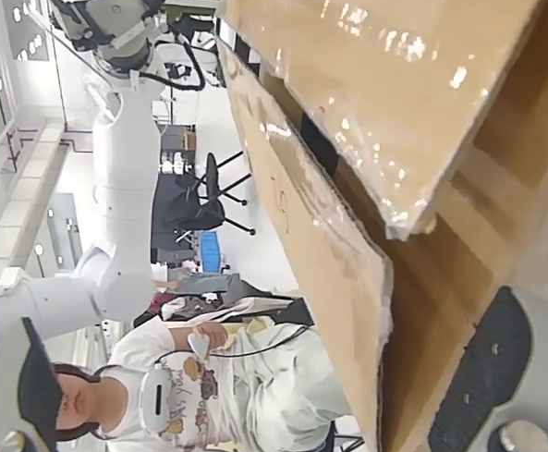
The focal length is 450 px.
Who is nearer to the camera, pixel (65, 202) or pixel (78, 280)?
pixel (78, 280)
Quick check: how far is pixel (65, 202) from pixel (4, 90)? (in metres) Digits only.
1.82
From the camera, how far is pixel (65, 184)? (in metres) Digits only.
6.47
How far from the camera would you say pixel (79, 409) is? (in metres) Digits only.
1.01
